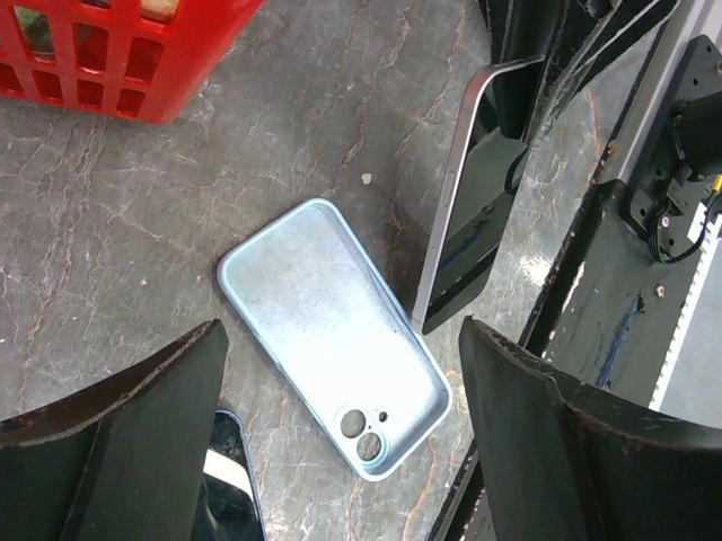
Comparing the spot at x=561, y=216 with the spot at x=478, y=264, the object at greater depth is the spot at x=561, y=216.
Seen from the camera, the spot at x=357, y=343 lies at a depth of 28.0 centimeters.
The range from the camera to the spot at x=129, y=431 is 8.1 centimeters.
From the viewpoint of this photo, the spot at x=317, y=115 is 27.9 centimeters away.
The z-distance from the camera to the spot at x=469, y=358 is 14.0 centimeters.
Measured from the camera, the spot at x=183, y=388 is 10.7 centimeters away.
